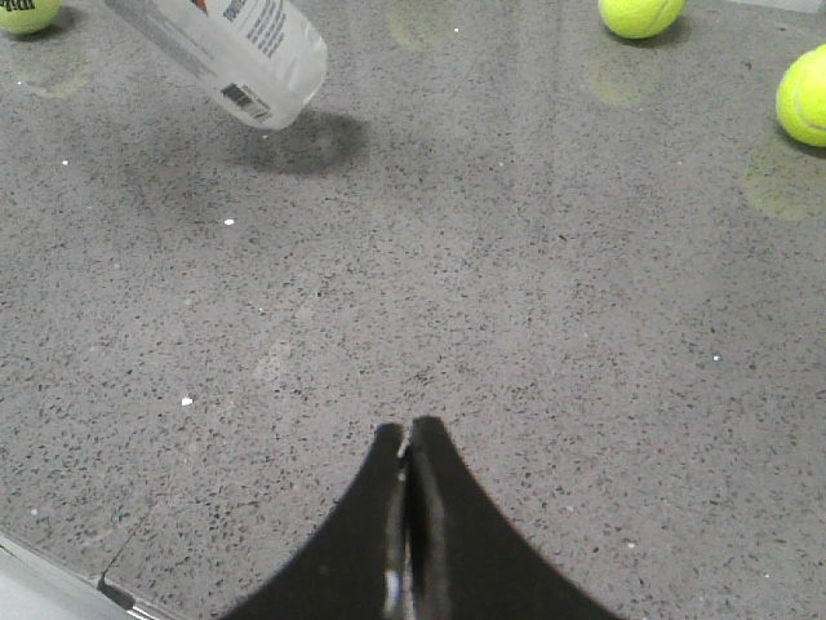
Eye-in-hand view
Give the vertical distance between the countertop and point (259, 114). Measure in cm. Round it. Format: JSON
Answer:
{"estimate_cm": 5}
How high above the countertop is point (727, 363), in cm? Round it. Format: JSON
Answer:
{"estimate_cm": 0}
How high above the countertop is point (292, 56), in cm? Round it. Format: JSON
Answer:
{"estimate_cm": 8}
